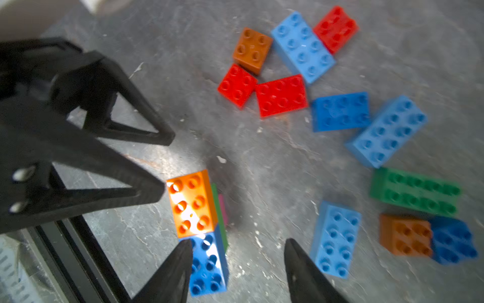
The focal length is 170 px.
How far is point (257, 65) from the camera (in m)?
0.174
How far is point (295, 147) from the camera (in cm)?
19.0
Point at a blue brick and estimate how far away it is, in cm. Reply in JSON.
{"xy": [301, 51], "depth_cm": 16.6}
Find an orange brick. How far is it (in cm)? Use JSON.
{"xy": [194, 210], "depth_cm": 14.2}
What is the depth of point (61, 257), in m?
0.218
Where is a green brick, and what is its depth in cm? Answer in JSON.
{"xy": [407, 190], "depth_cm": 16.2}
